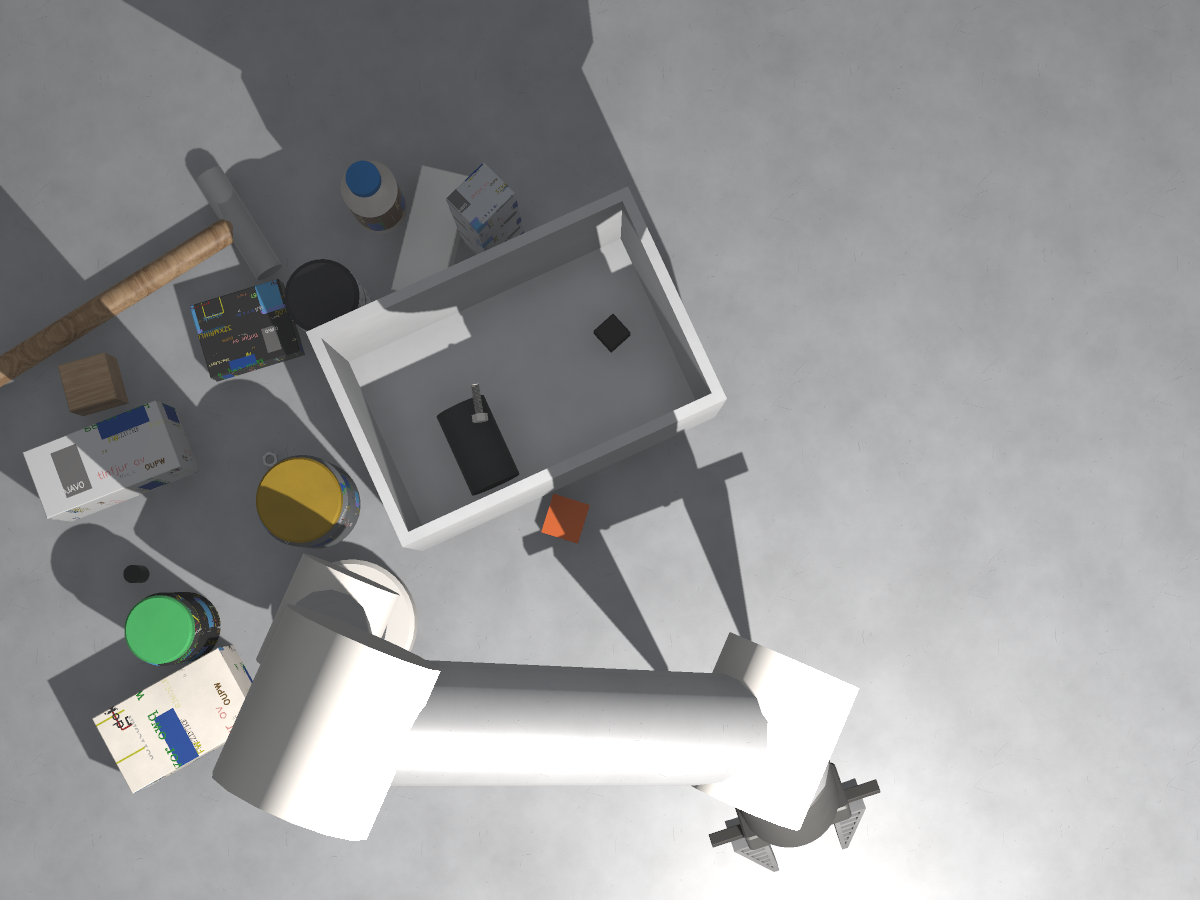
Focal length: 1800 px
the box at <110, 461> distance from lens: 161 cm
nearer of point <392, 671> and point <601, 852>: Point <392, 671>
direct distance the box at <110, 461>–the block at <429, 229>: 36 cm
camera-nearest of point <595, 37> and point <353, 610>: Point <353, 610>
the block at <429, 229> distance from viewpoint: 167 cm
line length point <596, 322> to point <392, 671>: 81 cm
